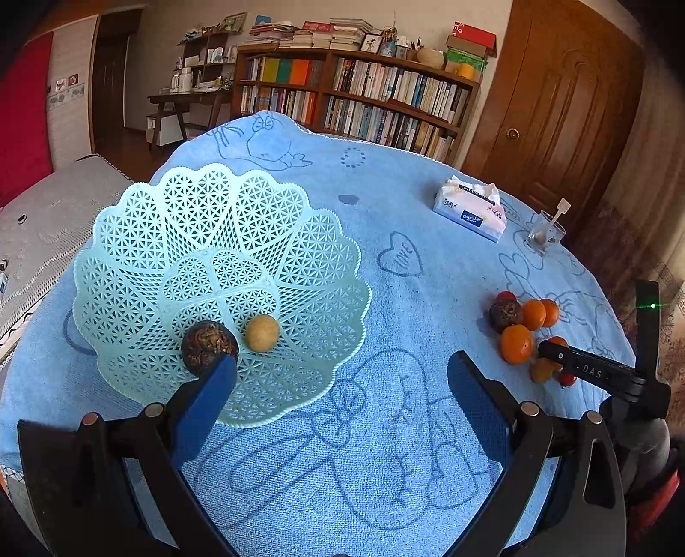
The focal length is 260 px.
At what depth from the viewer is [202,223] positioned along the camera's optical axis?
0.709 ft

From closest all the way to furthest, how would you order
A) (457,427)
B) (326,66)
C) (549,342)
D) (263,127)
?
(457,427), (549,342), (263,127), (326,66)

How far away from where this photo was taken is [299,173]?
402 millimetres

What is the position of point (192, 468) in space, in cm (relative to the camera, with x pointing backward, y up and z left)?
(-10.9, -11.2, 8.8)

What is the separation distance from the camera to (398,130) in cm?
122.4

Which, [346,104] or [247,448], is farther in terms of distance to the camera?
[346,104]

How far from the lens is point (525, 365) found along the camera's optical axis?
223mm

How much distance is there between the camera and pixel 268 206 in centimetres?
23.7

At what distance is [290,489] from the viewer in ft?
0.38

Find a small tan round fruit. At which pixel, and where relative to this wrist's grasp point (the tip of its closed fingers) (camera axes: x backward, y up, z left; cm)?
[262,333], offset (-4.4, -0.1, 5.3)

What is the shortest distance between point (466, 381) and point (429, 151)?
4.416ft

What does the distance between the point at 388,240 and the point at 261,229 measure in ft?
0.51

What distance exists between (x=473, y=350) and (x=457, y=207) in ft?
0.81

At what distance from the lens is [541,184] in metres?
1.07

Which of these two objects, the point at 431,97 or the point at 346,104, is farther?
the point at 346,104

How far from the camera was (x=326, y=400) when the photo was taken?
0.17 meters

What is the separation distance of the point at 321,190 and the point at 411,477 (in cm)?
35.8

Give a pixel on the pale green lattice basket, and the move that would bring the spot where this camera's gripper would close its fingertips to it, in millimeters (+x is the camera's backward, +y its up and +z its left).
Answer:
(266,223), offset (-109, 89, 70)

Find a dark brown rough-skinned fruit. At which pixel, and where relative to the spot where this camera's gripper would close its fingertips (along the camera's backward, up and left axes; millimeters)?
(208, 345), offset (-15, -5, 81)

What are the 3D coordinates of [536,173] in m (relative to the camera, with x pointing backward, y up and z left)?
(-1.064, 0.593, -1.085)
